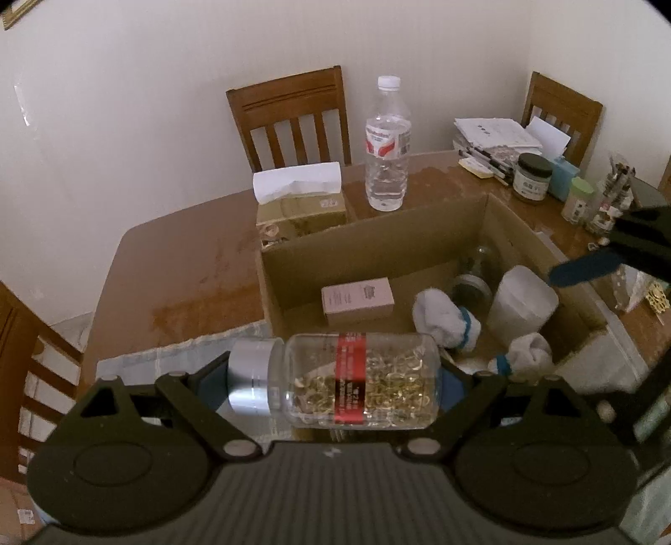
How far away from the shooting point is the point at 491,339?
12.80 inches

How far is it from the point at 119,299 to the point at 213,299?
0.643 feet

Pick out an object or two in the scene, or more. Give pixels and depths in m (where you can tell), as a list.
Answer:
- clear capsule bottle [360,377]
- tissue box [300,202]: 0.446 m
- white cup [522,305]: 0.264 m
- water bottle [386,146]
- cardboard box [377,239]: 0.343 m

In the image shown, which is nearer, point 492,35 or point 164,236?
point 164,236

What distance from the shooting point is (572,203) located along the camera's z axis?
425mm

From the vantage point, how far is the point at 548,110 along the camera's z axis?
0.920m

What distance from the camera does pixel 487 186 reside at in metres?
0.537

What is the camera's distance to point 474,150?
0.624 m

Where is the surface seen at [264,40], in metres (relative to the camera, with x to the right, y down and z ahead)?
(-0.216, -0.764, 0.756)

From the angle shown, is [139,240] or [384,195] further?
[139,240]

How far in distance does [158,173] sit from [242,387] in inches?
44.69

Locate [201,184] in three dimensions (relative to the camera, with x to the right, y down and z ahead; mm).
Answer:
(-491, -366, 1066)

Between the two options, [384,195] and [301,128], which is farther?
[301,128]

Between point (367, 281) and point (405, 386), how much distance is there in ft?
0.835

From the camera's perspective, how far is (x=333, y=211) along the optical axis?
0.434 m

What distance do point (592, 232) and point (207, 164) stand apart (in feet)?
3.793

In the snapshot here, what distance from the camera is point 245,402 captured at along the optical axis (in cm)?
11.8

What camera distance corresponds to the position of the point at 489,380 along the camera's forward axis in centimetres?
8.9
